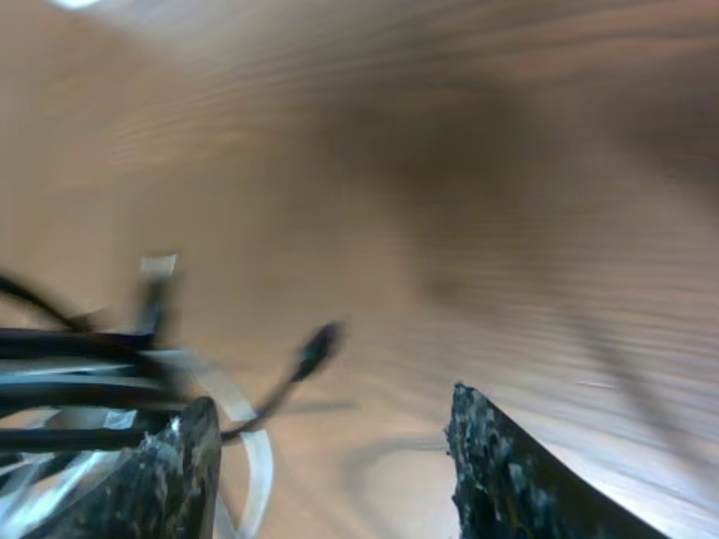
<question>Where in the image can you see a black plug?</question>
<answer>(315, 349)</answer>
